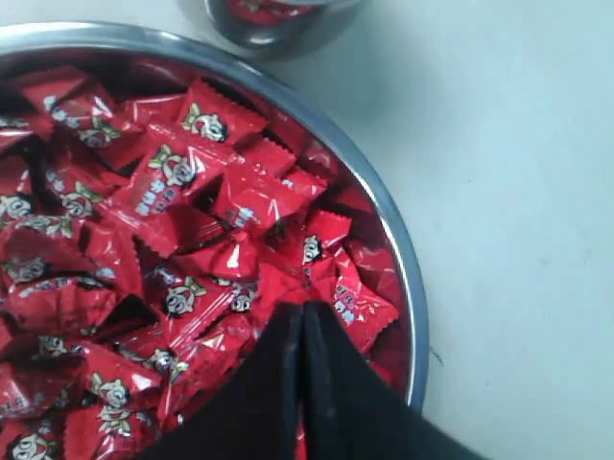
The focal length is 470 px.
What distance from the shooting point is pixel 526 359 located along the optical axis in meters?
0.25

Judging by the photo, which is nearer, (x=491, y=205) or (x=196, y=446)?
(x=196, y=446)

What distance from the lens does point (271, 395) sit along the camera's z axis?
7.5cm

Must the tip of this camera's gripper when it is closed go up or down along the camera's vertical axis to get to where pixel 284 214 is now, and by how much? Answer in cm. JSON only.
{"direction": "up", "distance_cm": 3.0}

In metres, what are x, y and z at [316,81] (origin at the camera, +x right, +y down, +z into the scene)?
(0.005, -0.055, 0.204)

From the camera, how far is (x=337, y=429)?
0.07 m

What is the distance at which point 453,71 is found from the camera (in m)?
0.22

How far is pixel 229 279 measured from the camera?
18.0 cm

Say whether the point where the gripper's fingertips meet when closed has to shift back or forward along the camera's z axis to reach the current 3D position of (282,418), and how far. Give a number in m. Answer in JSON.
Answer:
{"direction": "back", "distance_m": 0.052}

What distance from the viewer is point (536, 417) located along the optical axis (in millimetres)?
252

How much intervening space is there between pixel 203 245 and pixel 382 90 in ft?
0.34

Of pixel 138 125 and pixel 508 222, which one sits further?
pixel 508 222

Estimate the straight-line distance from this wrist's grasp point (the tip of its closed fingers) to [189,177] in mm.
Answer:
71

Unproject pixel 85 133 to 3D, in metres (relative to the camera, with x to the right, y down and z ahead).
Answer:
(-0.072, -0.025, 0.157)

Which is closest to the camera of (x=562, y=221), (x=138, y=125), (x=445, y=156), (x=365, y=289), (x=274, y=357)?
(x=274, y=357)

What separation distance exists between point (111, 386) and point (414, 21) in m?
0.19

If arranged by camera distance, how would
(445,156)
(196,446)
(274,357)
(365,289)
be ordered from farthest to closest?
(445,156)
(365,289)
(274,357)
(196,446)

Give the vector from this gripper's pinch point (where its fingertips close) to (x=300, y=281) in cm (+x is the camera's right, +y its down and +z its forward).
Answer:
(-0.1, -0.3, 7.2)

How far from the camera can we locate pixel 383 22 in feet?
0.68

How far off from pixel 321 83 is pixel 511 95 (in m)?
0.10

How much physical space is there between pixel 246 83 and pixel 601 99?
0.619 feet

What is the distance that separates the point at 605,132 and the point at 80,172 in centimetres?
24.7

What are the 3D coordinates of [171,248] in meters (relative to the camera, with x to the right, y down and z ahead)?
(-0.045, 0.013, 0.160)

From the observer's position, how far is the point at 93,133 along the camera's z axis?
0.16m

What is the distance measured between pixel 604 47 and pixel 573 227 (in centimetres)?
9.2

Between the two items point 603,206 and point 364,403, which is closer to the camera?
point 364,403

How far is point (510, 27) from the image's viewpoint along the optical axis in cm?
22.4
